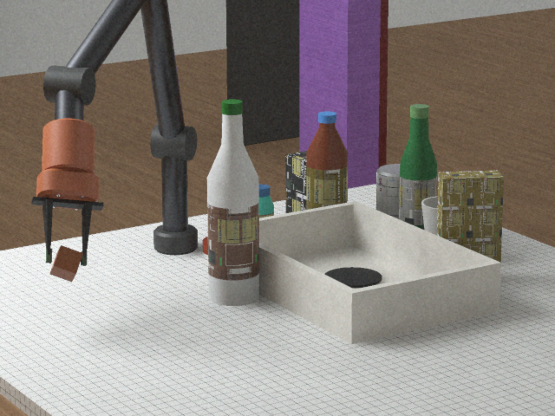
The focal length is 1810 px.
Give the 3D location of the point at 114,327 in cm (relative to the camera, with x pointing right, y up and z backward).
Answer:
(-23.3, -17.1, -258.5)

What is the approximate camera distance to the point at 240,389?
235.6 centimetres

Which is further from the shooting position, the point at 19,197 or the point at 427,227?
the point at 19,197

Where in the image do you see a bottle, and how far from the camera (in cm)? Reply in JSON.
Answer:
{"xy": [233, 217], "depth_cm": 263.2}

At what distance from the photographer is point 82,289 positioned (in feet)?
9.002

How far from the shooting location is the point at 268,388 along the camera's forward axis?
7.740 feet

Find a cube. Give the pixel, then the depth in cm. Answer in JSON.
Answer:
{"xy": [66, 263], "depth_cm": 251.7}

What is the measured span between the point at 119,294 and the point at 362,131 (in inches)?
64.98

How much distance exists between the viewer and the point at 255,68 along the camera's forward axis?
20.461ft

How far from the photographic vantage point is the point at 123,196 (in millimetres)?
5681

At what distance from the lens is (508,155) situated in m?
6.152

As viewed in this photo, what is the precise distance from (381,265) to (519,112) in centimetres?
401.9

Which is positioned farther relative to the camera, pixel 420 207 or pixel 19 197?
pixel 19 197

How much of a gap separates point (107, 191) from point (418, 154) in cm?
293.4

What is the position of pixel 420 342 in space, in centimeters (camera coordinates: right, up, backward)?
(19.9, -18.8, -252.1)

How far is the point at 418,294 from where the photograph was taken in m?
2.557

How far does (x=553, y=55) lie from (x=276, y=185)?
2405 millimetres

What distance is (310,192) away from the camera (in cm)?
294.6

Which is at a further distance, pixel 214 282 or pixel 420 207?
pixel 420 207
